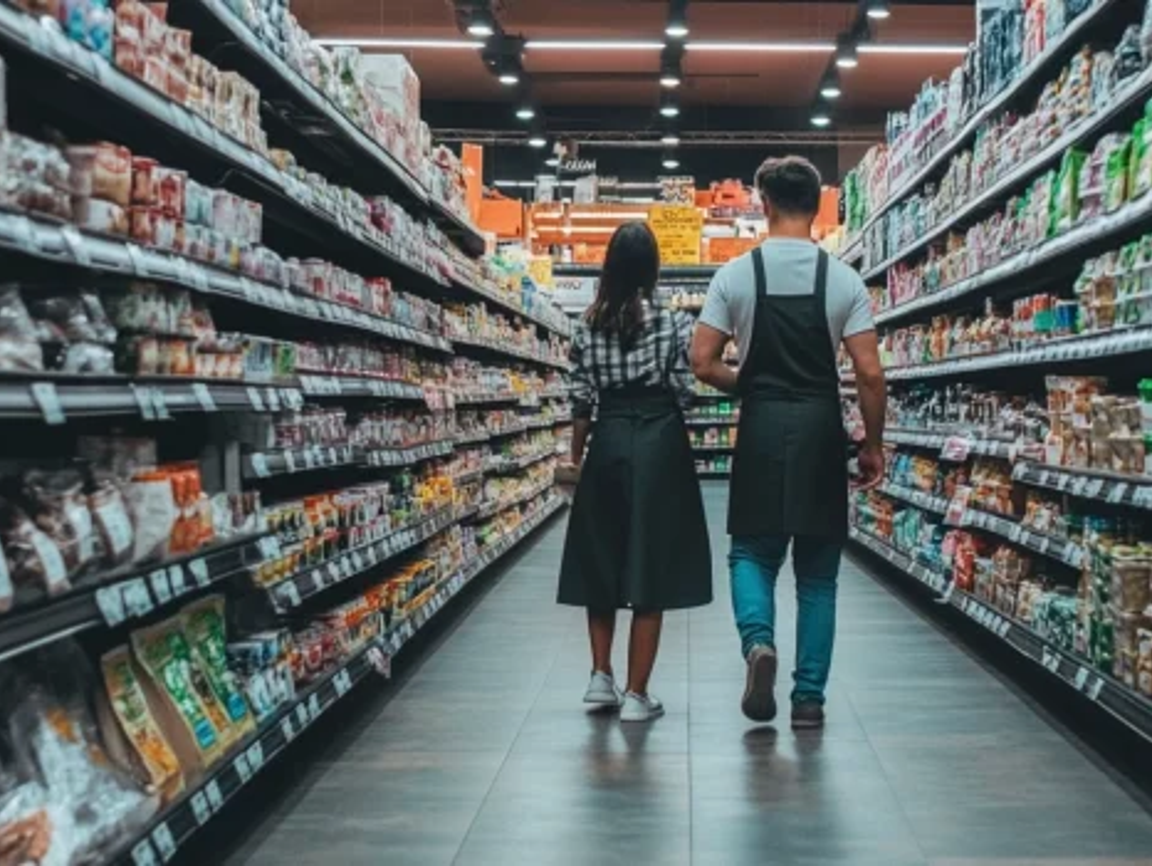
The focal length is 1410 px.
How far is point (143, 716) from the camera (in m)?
2.643
